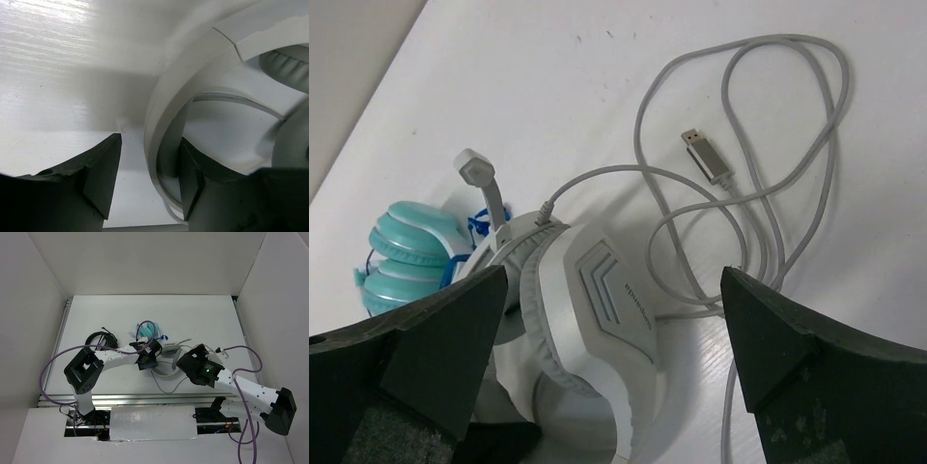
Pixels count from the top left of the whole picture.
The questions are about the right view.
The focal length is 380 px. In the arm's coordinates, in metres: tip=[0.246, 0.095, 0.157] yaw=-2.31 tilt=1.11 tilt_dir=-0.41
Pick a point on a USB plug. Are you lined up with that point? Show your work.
USB plug: at (707, 156)
Going straight down, the gripper lands at: (731, 280)
Error right in the picture ≈ -0.011 m
Error up in the picture ≈ 0.091 m
Picture right, in the arm's axes = (cos(yaw), sin(yaw)) = (cos(-2.31), sin(-2.31)) = (-0.674, -0.739)
Picture up, in the arm's axes = (-sin(yaw), cos(yaw)) = (0.739, -0.674)
Move = error right × picture right + error up × picture up = -0.011 × (-0.674, -0.739) + 0.091 × (0.739, -0.674) = (0.075, -0.053) m
Target = tip + move = (0.246, 0.095) + (0.075, -0.053) = (0.321, 0.042) m
Distance to move = √(0.075² + (-0.053)²) = 0.092 m
Lined up (within 0.02 m)? 0.092 ≥ 0.02, so no
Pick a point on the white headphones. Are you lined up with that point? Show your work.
White headphones: at (600, 309)
Going straight down, the gripper lands at: (731, 280)
Error right in the picture ≈ -0.048 m
Error up in the picture ≈ -0.017 m
Picture right, in the arm's axes = (cos(yaw), sin(yaw)) = (cos(-2.31), sin(-2.31)) = (-0.674, -0.739)
Picture up, in the arm's axes = (-sin(yaw), cos(yaw)) = (0.739, -0.674)
Move = error right × picture right + error up × picture up = -0.048 × (-0.674, -0.739) + (-0.017) × (0.739, -0.674) = (0.020, 0.047) m
Target = tip + move = (0.246, 0.095) + (0.020, 0.047) = (0.266, 0.142) m
Distance to move = √(0.020² + 0.047²) = 0.051 m
Lined up (within 0.02 m)? 0.051 ≥ 0.02, so no
